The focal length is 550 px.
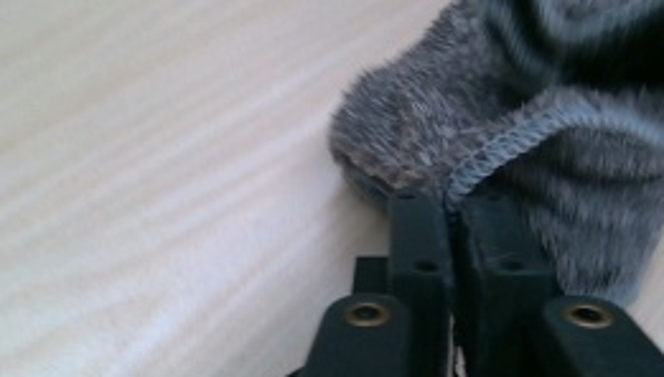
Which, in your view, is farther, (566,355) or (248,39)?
(248,39)

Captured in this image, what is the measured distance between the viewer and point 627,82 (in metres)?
0.138

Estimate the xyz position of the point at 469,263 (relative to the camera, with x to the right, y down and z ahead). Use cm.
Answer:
(2.2, 1.2, 8.6)

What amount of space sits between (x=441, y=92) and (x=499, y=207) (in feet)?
0.246

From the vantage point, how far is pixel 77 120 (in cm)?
21.5

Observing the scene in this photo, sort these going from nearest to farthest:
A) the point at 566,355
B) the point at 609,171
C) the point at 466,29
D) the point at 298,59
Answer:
the point at 566,355, the point at 609,171, the point at 466,29, the point at 298,59

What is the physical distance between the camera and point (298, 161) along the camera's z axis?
20.9 centimetres

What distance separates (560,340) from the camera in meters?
0.065

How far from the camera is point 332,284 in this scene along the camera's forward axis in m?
0.179

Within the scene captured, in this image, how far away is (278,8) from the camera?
26.2 cm

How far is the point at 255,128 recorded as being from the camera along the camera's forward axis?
217mm

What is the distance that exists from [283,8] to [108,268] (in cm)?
14.4

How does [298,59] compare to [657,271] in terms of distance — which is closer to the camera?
[657,271]

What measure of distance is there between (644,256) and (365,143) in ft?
0.308

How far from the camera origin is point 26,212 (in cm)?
19.1

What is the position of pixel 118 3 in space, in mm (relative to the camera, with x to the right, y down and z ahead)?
(-93, -81, 257)

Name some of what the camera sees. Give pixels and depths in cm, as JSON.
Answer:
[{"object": "stitched hem", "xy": [520, 138], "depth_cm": 11.4}]

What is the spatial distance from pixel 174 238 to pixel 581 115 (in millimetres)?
132
